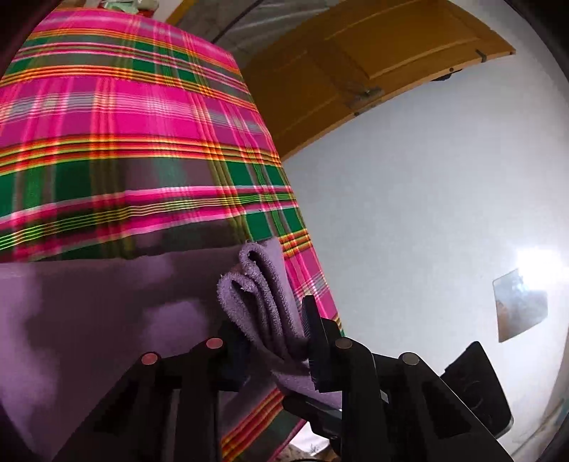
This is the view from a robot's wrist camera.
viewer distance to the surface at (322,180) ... 1269 millimetres
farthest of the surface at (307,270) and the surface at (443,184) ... the surface at (443,184)
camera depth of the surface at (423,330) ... 996 millimetres
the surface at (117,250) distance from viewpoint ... 130 millimetres
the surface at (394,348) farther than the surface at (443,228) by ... 192 millimetres
